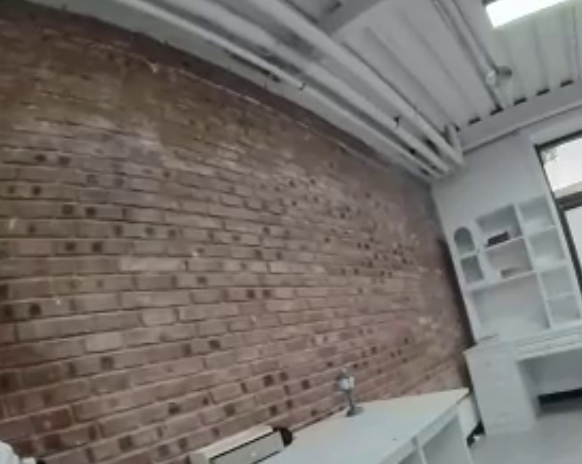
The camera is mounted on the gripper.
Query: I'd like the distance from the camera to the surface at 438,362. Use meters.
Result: 2.065 meters.
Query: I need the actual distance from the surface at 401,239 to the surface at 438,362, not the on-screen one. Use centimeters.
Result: 99.4 centimeters.
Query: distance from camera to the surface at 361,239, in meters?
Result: 2.048 meters.
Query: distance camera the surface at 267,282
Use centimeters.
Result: 144.6 centimeters.
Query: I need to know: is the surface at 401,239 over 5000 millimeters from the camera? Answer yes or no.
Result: No.
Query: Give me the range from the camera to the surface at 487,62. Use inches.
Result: 82.9 inches.
